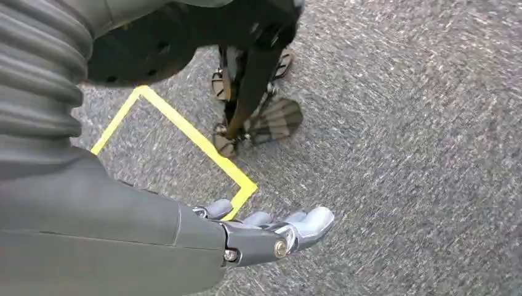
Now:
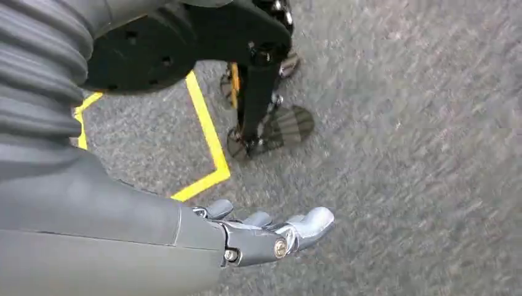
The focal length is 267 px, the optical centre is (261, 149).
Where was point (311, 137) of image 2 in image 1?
[299, 130]
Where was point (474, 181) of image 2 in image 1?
[454, 173]
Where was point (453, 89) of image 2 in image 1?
[435, 84]
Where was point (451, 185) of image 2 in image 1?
[433, 177]
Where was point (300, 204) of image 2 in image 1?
[288, 198]
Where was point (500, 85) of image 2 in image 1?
[478, 80]
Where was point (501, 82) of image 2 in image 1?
[479, 78]
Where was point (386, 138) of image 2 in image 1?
[371, 132]
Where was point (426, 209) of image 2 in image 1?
[409, 201]
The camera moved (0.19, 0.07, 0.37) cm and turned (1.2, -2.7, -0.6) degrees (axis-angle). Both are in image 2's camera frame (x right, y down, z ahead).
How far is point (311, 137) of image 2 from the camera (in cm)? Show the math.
Match in image 1: (299, 130)
Lens distortion: small
Without the rotation = (299, 130) rotated by (-1.2, 2.7, 0.6) degrees = (312, 136)
Shift in x = 312 - 311 = 1 px, too small to triangulate
Depth by eye ~ 72.6 cm
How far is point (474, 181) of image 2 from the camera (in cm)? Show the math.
Match in image 1: (454, 173)
Lens distortion: small
Without the rotation = (454, 173) rotated by (-1.2, 2.7, 0.6) degrees = (474, 182)
Shift in y = 182 - 181 = 1 px, too small to triangulate
Depth by eye ~ 56.9 cm
